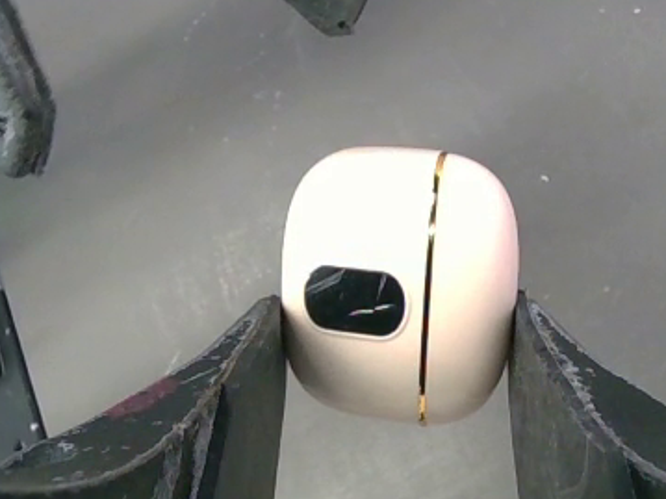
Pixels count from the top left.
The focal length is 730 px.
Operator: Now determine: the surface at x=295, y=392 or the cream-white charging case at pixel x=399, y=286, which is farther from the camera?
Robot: the surface at x=295, y=392
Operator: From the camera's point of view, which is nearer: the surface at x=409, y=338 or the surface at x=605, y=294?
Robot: the surface at x=409, y=338
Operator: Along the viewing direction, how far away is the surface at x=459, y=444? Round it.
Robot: 33 cm
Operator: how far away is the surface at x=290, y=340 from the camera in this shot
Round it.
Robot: 14 cm
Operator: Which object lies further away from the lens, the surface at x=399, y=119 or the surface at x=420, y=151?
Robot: the surface at x=399, y=119
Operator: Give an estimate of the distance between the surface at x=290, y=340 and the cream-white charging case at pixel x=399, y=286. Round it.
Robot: 3 cm
